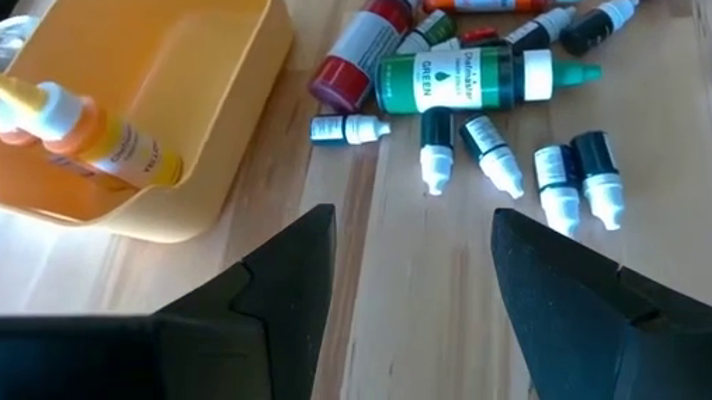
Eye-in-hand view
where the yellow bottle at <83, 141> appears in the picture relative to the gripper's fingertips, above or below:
above
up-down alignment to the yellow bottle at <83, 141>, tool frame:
down by 0.9 inches
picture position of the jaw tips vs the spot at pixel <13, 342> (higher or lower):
higher
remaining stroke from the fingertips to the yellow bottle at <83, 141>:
5.3 inches
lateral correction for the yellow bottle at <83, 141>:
left by 6.8 inches
